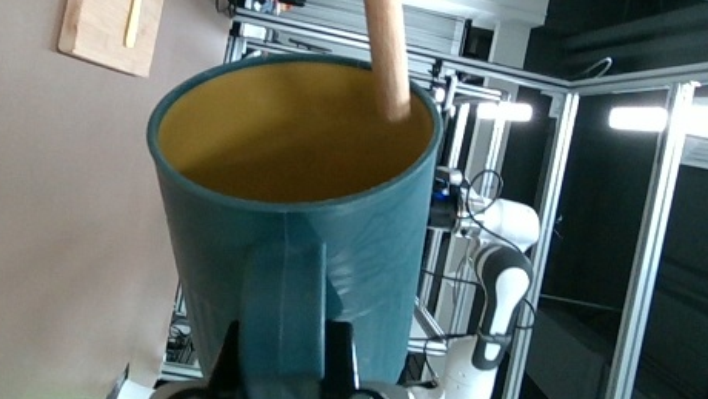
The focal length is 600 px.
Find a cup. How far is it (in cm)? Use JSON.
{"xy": [271, 144], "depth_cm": 20.1}
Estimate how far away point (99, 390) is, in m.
1.12
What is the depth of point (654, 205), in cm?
149.5
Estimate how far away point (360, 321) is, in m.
0.15
